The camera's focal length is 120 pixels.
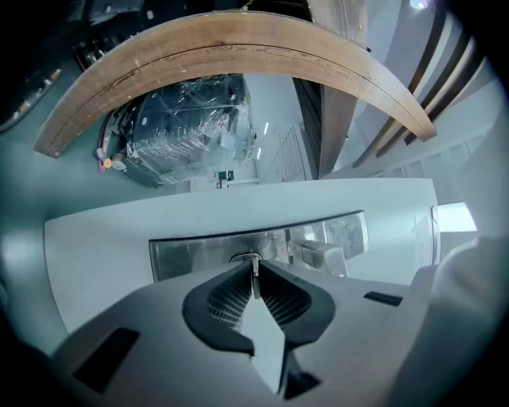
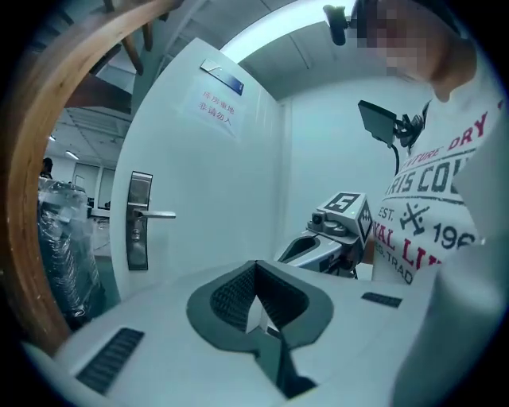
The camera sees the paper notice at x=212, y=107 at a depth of 48.4 cm.
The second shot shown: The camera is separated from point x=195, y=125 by 44.2 cm.
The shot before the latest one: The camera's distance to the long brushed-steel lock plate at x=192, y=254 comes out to 13.3 cm.
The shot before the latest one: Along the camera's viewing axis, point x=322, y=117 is 58.8 cm out.
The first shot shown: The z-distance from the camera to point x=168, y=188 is 158.2 cm.
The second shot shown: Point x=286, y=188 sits 88.9 cm from the camera.
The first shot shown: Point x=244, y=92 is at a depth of 52.7 cm.
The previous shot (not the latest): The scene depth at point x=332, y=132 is 70.2 cm.
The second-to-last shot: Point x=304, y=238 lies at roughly 14.8 cm from the camera.
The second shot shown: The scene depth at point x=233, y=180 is 60.7 cm.
